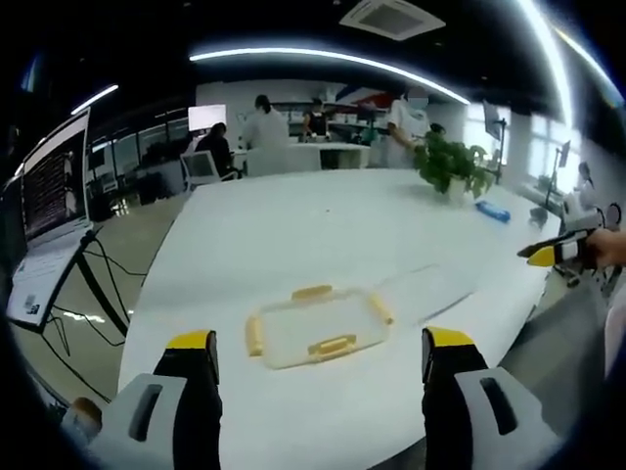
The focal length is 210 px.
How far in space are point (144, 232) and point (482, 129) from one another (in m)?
7.293

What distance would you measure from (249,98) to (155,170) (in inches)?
102.48

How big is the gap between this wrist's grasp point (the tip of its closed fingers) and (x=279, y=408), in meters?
0.153

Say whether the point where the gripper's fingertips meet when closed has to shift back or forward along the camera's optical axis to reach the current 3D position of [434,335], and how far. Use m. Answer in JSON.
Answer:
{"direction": "back", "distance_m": 0.038}

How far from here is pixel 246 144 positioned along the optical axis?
2208 millimetres

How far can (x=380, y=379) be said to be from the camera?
0.199 metres

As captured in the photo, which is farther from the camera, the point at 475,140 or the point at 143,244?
the point at 475,140

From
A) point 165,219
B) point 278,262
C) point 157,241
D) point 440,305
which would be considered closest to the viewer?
point 440,305

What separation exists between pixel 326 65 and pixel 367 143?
2182 mm

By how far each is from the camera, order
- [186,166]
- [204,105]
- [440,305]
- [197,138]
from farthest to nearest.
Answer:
[204,105] → [197,138] → [186,166] → [440,305]

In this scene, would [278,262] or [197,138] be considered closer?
[278,262]

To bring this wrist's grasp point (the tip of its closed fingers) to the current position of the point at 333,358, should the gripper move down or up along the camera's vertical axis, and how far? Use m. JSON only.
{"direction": "down", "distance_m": 0.106}

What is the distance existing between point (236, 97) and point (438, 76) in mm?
4744

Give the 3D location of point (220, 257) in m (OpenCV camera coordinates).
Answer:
(-0.218, 0.049, 0.421)

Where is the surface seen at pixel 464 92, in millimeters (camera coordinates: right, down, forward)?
(3734, -3668, 3390)

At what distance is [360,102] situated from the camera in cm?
457.2

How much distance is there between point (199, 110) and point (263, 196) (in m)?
2.341

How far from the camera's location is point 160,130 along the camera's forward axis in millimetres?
3111

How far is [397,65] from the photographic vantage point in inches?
123.52

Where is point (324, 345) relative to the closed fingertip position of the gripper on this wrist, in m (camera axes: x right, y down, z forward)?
(0.008, 0.078, 0.094)

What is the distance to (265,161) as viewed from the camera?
1.099 m

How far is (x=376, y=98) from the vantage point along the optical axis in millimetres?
4600

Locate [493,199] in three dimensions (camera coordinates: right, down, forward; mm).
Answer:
(1061, -217, 920)

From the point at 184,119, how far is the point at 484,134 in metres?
7.083

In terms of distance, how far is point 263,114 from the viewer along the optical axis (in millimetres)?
2019

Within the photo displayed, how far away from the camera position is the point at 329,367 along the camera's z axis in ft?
0.715
